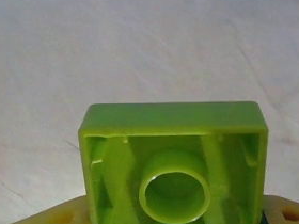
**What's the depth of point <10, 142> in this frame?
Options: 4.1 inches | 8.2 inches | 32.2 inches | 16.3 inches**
8.2 inches

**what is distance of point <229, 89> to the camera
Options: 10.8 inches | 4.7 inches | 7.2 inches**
7.2 inches

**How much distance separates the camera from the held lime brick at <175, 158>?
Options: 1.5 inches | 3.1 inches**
3.1 inches

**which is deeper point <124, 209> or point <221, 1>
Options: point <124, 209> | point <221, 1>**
point <221, 1>

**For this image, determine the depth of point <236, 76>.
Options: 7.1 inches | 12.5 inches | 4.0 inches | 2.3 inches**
7.1 inches

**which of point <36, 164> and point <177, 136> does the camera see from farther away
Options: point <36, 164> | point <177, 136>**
point <36, 164>

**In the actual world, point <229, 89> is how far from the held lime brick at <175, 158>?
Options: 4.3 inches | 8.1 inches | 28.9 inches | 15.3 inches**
4.3 inches

